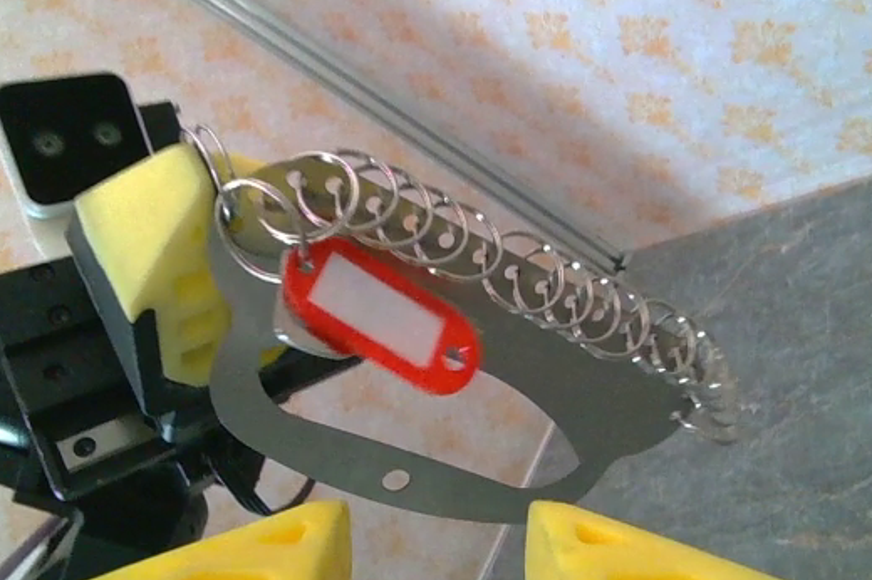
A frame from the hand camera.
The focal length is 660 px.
The distance separating the red plastic tag @ (349, 297) from the fingertips is 6.2 cm.
